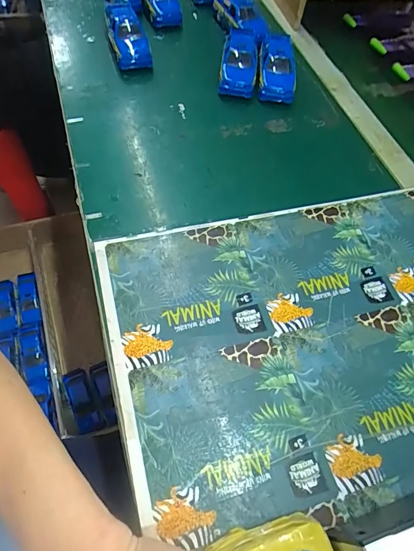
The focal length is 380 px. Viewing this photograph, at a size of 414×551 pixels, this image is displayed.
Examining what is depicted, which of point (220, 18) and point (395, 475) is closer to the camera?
point (395, 475)

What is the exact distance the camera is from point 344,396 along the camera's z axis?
13.41 inches

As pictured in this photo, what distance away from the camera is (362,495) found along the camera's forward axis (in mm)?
300

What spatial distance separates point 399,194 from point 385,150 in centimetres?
8.5

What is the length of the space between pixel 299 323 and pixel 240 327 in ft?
0.20

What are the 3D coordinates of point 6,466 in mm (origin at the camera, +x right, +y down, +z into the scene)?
(-142, 136, 268)

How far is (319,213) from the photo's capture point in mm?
446

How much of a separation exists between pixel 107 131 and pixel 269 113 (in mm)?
226

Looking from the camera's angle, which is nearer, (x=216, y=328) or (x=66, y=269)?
(x=216, y=328)

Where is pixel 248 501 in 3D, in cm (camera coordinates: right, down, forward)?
(3.2, 17.4, 29.2)

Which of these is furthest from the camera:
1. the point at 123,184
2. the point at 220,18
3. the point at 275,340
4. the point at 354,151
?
the point at 220,18

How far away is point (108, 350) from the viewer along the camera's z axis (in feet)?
1.14

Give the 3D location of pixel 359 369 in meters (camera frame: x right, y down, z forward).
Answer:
(0.143, 0.088, 0.356)

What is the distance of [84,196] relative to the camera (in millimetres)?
438

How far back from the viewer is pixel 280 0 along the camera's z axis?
26.22 inches

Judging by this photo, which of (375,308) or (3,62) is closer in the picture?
(375,308)

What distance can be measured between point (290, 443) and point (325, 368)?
0.08 meters

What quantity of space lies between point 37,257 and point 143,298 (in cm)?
62.2

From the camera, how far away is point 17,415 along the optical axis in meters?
0.28

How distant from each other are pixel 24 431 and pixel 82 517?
7.4 cm

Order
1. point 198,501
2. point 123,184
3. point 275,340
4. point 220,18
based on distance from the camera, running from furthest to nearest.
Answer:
1. point 220,18
2. point 123,184
3. point 275,340
4. point 198,501

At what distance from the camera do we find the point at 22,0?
1026 mm

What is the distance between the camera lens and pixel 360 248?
0.43 meters
